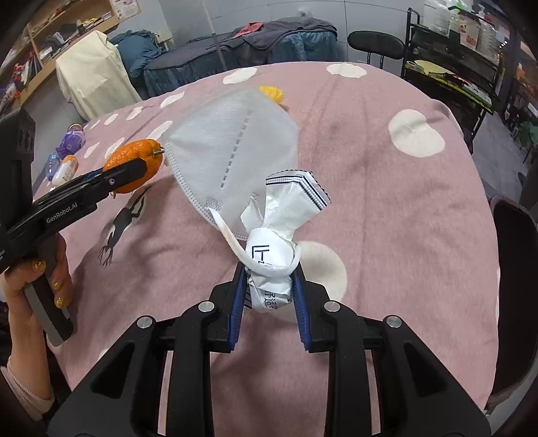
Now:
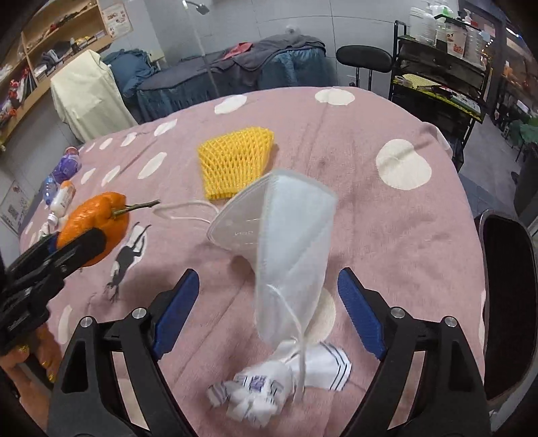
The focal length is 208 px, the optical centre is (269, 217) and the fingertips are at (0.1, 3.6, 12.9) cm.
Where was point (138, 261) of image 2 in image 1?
[135, 222]
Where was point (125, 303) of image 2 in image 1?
[118, 266]
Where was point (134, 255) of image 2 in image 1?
[132, 217]
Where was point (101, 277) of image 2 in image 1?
[96, 240]
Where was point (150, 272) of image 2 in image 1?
[147, 234]
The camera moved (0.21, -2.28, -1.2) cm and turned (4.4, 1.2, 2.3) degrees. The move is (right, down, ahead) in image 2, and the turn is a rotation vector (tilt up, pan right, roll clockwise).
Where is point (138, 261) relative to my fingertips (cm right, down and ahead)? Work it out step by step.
Match in image 1: (135, 222)
Lens distortion: too large to triangulate
Estimated depth ≈ 18.8 cm
Right of the camera ≈ -14.2 cm
Down from the camera ≈ 4.7 cm
From the fingertips = (right, down, depth) - fingertips = (-14.2, 4.7, 18.8) - (0.1, 3.6, 12.9) = (-14.3, 1.1, 5.9) cm
Between the fingers? no
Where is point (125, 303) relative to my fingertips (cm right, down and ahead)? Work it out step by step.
Match in image 1: (118, 266)
Lens distortion: too large to triangulate
Estimated depth ≈ 15.8 cm
Right of the camera ≈ -14.4 cm
Down from the camera ≈ 8.5 cm
From the fingertips = (right, down, depth) - fingertips = (-14.4, 8.5, 15.8) - (0.1, 3.6, 12.9) = (-14.5, 4.9, 2.9) cm
Between the fingers? no
